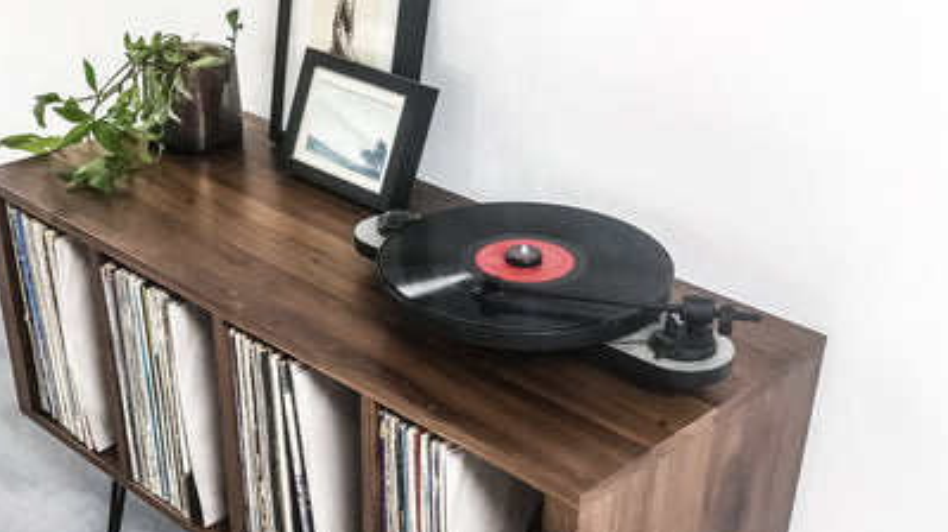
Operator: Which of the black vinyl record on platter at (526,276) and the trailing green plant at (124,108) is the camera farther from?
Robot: trailing green plant
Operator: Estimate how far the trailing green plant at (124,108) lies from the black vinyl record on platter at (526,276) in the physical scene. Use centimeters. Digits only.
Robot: 59.4
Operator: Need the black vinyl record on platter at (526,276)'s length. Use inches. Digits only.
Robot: 11.2
